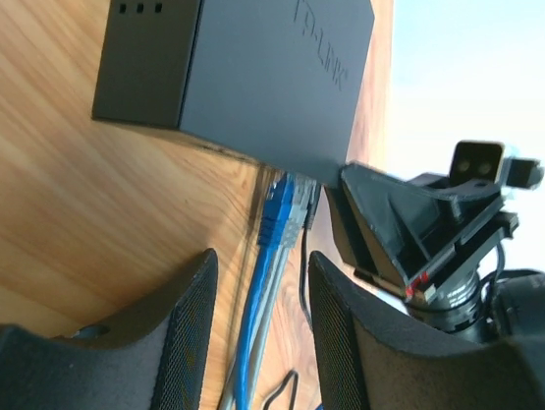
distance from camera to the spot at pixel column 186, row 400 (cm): 9.5
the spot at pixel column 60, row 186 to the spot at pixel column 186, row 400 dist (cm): 6.0
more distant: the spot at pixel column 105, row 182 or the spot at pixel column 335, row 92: spot at pixel column 335, row 92
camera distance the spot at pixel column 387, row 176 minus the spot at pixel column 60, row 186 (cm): 14.4
